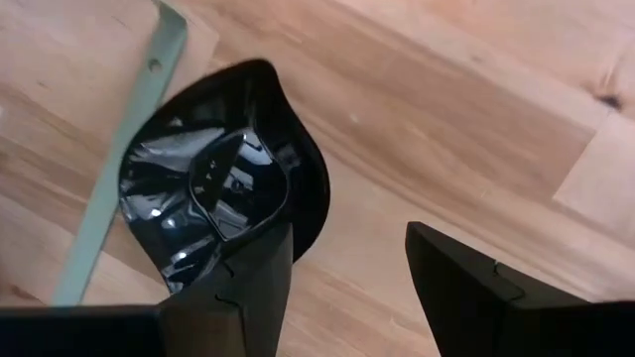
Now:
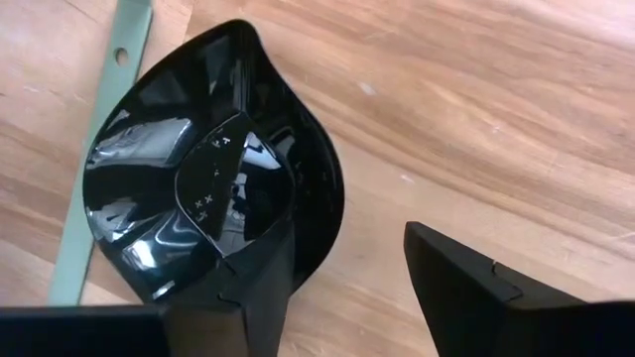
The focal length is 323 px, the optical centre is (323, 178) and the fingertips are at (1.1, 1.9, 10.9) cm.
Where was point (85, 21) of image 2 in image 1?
[126, 32]
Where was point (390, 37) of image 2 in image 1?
[376, 80]
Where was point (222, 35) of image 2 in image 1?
[247, 68]
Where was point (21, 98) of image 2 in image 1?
[60, 90]
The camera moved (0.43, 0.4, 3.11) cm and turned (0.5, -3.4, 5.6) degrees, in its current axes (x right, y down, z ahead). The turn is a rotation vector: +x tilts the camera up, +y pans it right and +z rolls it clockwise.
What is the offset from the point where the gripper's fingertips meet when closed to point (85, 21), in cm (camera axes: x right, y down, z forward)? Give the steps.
In image 1: (126, 32)
Lens distortion: small
With the camera's turn undone = (126, 32) rotated by (-0.5, 3.4, -5.6) degrees = (140, 59)
Disparity in x = 140 - 85 = 55 px
Pixels from centre = 140 - 323 = -183 px
Depth = (focal length · move right - pixels from centre · move ahead) / disparity = (323 · 0.43 - (-183) · 3.11) / 55 = (138.89 - (-569.13)) / 55 = 708.02 / 55 = 12.9 cm
Right of the camera ≈ -9.7 cm
Down from the camera ≈ -6.4 cm
From the fingertips = (right, down, depth) - fingertips = (-9.7, -6.4, 12.9) - (1.1, 1.9, 10.9) = (-10.8, -8.3, 2.0) cm
Would closing now pinch that exact spot? no
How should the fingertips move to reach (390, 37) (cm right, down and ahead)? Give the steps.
In image 1: (376, 80)
Lens distortion: small
With the camera's turn undone = (376, 80) rotated by (-0.5, 3.4, -5.6) degrees = (386, 76)
Disparity in y = 76 - 37 = 39 px
Pixels from centre = 76 - 178 = -102 px
Depth = (focal length · move down - pixels from centre · move ahead) / disparity = (323 · 0.4 - (-102) · 3.11) / 39 = (129.2 - (-317.22)) / 39 = 446.42 / 39 = 11.4 cm
Right of the camera = (x - centre x) · depth / focal length = (390 - 323) · 11.4 / 323 = 2.4 cm
Down from the camera = (y - centre y) · depth / focal length = (37 - 178) · 11.4 / 323 = -5.0 cm
From the fingertips = (right, down, depth) - fingertips = (2.4, -5.0, 11.4) - (1.1, 1.9, 10.9) = (1.3, -6.9, 0.5) cm
Would closing now pinch that exact spot? no
